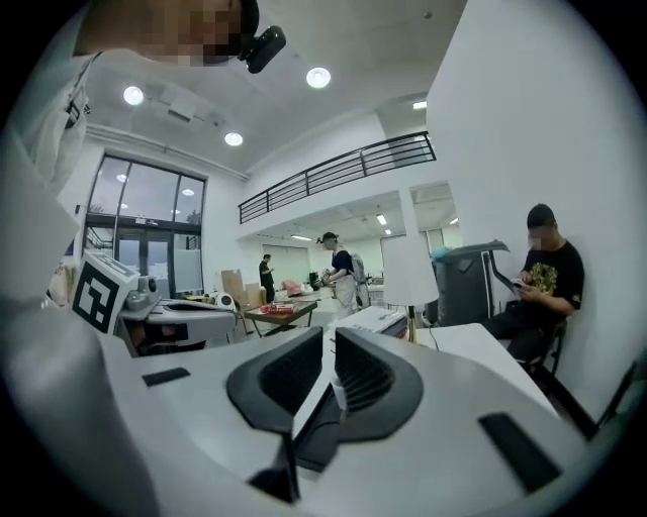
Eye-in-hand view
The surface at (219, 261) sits 4.53 meters from the camera.
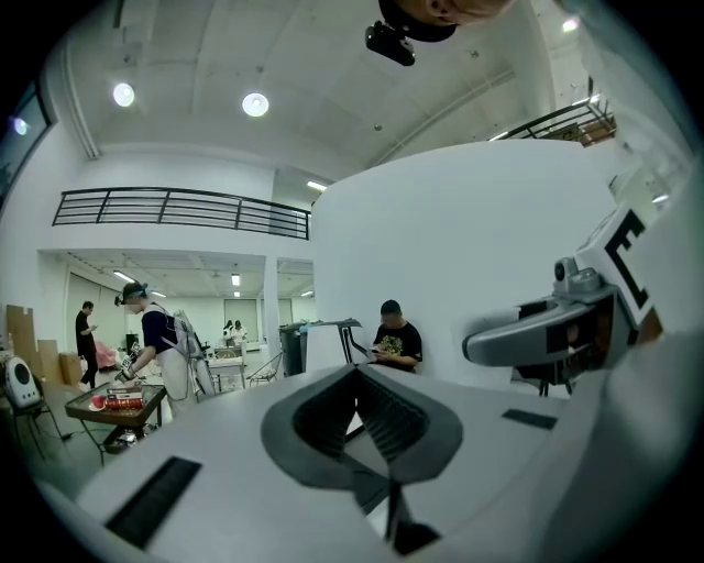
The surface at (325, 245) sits 3.26 meters from the camera.
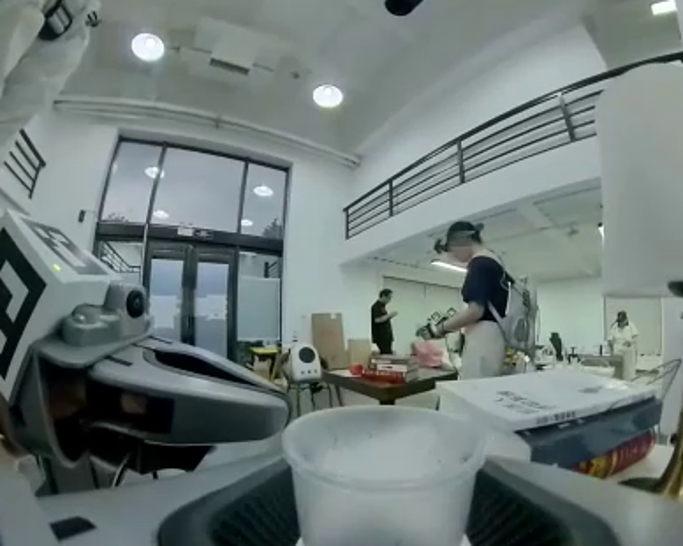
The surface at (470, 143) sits 3.62 meters from the camera.
